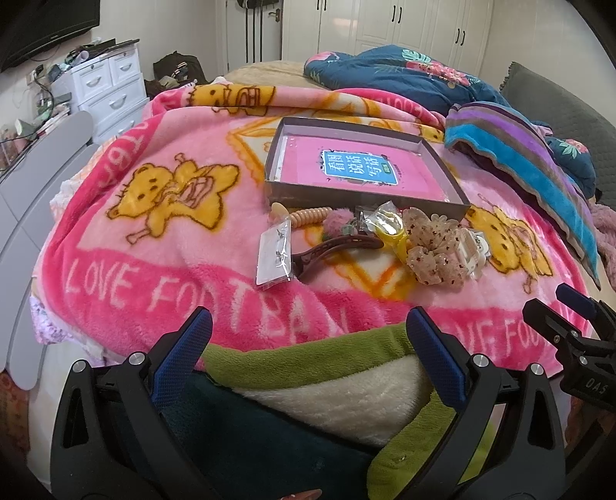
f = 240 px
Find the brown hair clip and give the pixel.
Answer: <335, 248>
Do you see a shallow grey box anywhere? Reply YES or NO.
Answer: YES.
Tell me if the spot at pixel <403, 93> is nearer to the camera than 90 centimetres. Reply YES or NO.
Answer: YES.
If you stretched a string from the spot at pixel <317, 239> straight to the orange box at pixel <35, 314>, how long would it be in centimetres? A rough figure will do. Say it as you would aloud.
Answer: Not in frame.
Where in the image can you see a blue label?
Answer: <360, 173>
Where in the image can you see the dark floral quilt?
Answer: <404, 73>
